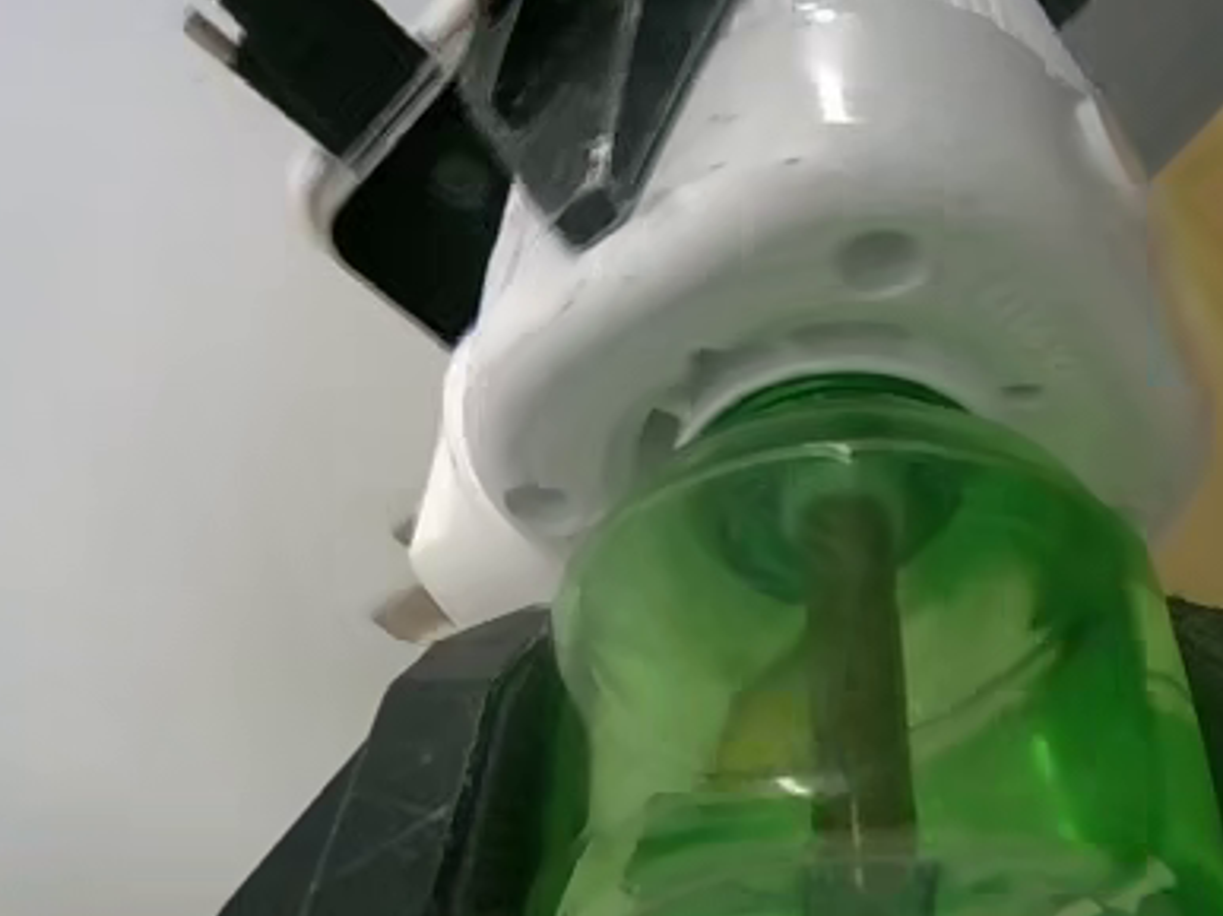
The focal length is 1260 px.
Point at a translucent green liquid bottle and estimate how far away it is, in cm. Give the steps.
Position in the image: (885, 825)
Edges: (568, 727), (1196, 727)
Size in pixels = 1196 - 568 = 628 px
True size ≈ 3.7 cm
Depth = focal length × true size / size in pixels = 1260 × 3.7 / 628 = 7.4 cm
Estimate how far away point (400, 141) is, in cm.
16.1
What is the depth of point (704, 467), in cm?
7.6
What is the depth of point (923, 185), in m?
0.078
